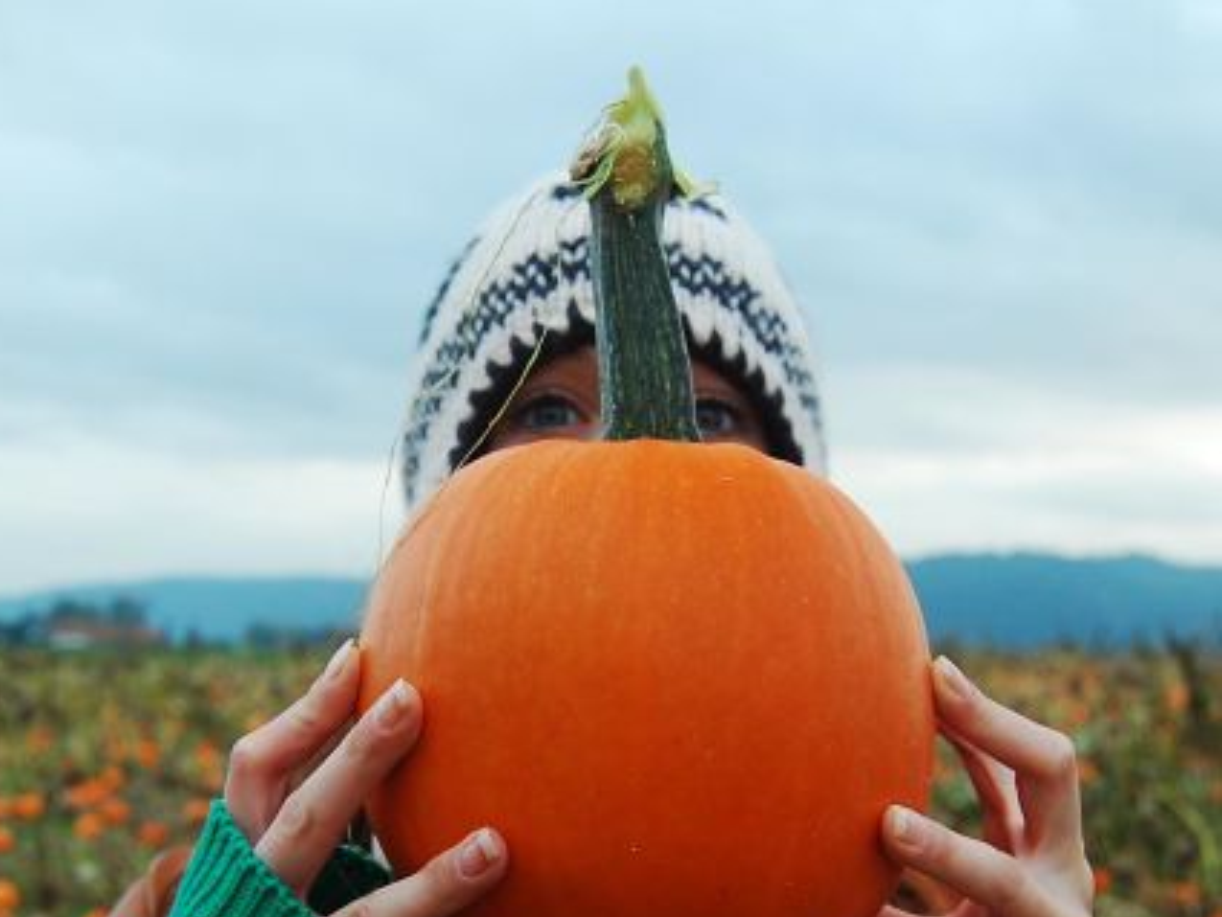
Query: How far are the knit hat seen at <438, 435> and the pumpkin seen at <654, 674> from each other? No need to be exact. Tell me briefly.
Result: Looks like 28 cm.
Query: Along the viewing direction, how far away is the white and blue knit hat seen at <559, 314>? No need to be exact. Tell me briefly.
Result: About 97 cm.
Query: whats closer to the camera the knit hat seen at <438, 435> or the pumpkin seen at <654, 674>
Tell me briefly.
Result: The pumpkin.
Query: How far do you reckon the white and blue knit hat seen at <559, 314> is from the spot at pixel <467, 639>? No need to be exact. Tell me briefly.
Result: It's about 23 cm.
